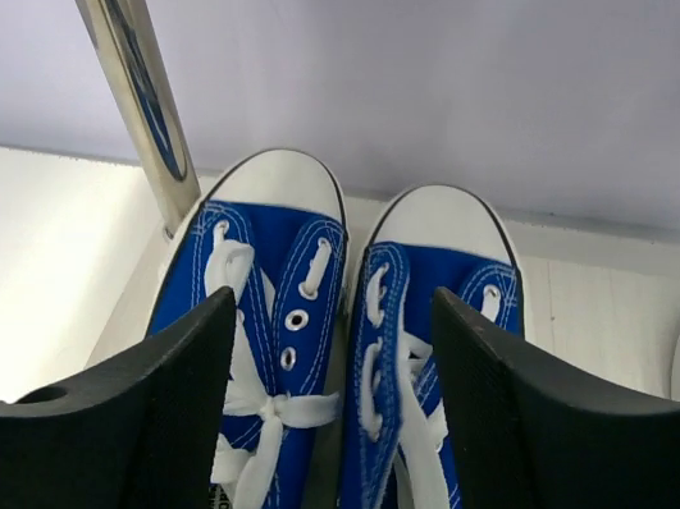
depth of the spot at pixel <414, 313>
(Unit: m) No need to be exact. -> 0.21 metres
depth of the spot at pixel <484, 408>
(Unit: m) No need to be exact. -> 0.10 metres
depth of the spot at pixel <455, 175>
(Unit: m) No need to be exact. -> 0.39 metres
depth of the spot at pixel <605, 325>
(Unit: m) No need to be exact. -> 0.27 metres
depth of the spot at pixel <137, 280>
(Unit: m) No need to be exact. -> 0.30 metres
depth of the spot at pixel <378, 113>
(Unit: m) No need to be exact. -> 0.36 metres
